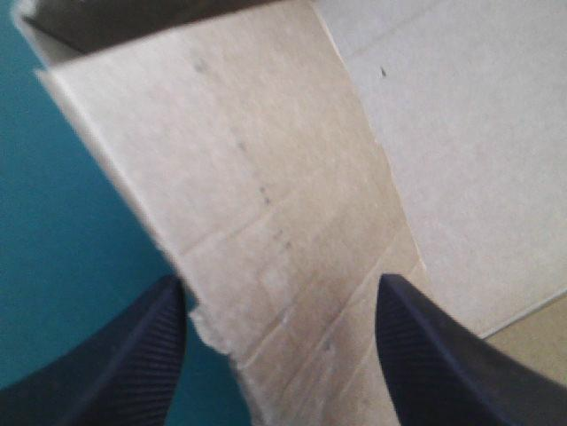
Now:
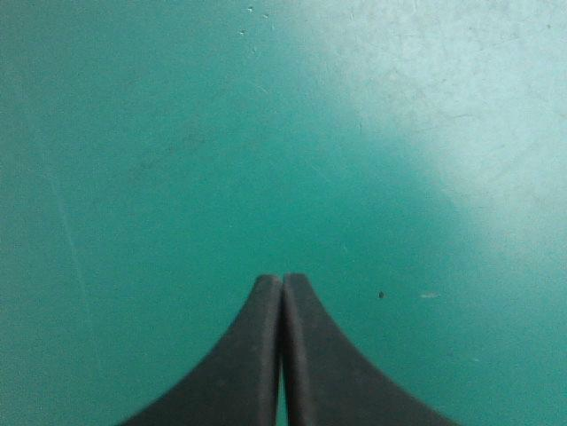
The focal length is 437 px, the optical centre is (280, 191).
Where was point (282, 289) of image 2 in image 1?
on the gripper
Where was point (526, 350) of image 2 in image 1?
out of view
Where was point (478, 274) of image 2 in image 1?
out of view
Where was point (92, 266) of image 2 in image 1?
out of view
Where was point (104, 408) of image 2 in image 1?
out of view
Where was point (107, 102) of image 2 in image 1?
out of view
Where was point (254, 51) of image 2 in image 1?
out of view
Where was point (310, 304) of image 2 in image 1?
on the gripper
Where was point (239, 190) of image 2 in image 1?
out of view
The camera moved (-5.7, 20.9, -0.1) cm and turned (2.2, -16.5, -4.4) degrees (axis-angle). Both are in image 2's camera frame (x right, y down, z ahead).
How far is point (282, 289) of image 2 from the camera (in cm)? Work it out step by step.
In image 1: it moves with the camera, so can't triangulate
Depth by eye ~ 10.5 cm
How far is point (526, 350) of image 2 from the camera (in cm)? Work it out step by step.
In image 1: out of view, so can't triangulate
Depth by eye ~ 22.4 cm
